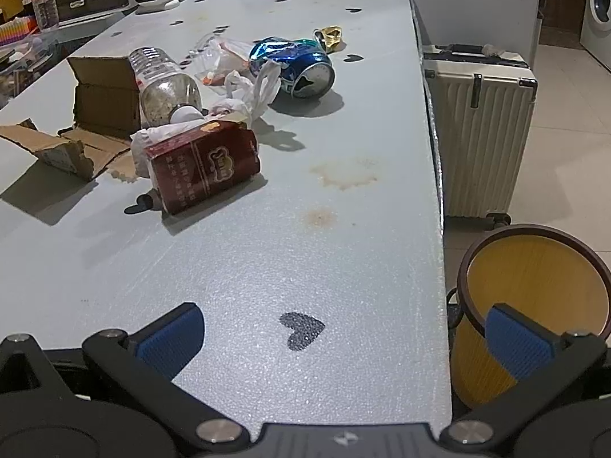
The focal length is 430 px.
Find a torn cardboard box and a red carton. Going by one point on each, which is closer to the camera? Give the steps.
Torn cardboard box: at (106, 108), depth ≈ 43.0 cm
Red carton: at (198, 163), depth ≈ 32.1 cm
Comparison: 32.1 < 43.0
Answer: red carton
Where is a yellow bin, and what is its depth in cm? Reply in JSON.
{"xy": [534, 269], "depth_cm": 67.2}
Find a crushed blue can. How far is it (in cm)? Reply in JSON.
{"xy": [309, 75], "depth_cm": 43.1}
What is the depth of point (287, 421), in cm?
20.0
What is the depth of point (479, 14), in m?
1.100
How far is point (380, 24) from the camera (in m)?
0.680
